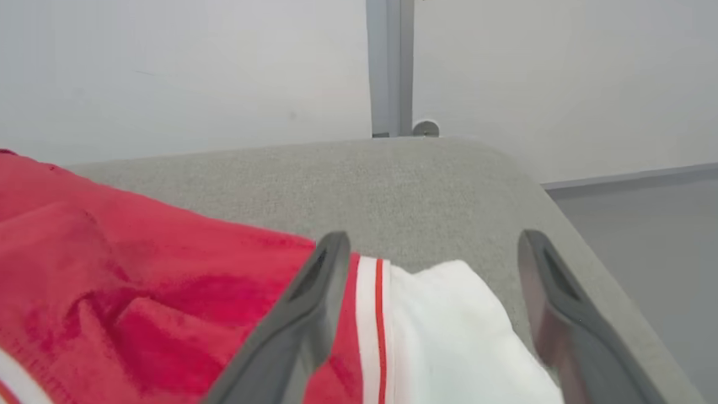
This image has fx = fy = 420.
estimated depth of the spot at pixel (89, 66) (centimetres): 48
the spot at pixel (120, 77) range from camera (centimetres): 49
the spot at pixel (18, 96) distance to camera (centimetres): 48
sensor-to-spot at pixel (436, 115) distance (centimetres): 66
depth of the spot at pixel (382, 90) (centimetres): 59
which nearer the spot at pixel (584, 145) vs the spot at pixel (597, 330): spot at pixel (597, 330)
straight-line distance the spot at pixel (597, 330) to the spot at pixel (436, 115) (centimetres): 62
